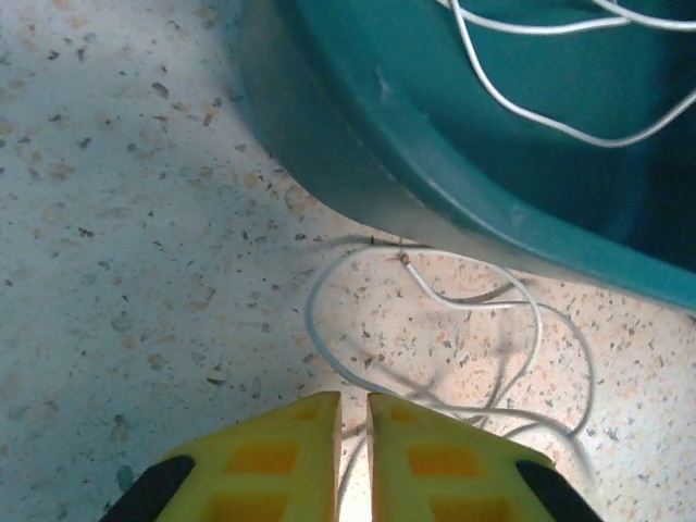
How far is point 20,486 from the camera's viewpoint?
83 millimetres

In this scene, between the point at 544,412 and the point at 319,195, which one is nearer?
the point at 319,195

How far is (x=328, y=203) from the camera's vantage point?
10.6 cm

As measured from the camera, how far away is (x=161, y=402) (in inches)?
3.69

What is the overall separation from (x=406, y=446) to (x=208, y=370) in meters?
0.051

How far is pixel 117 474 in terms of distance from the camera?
0.295 ft

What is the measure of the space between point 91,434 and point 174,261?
4.0 centimetres

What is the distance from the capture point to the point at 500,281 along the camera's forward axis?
132mm

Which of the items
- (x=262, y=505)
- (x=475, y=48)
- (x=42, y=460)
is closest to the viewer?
(x=262, y=505)

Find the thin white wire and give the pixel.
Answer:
[430, 291]

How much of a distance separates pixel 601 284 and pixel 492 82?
0.297 ft

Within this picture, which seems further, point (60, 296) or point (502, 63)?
point (502, 63)

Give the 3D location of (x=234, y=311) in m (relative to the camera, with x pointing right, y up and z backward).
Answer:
(-0.027, -0.012, -0.101)

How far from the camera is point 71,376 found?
87mm

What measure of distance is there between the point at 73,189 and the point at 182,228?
0.023 metres

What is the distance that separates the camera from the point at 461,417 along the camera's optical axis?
0.410 ft

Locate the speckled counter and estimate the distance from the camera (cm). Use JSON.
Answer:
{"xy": [141, 218], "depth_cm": 9.3}

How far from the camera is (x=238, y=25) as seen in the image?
10.2 cm

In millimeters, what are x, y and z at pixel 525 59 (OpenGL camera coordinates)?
(57, 65, -135)
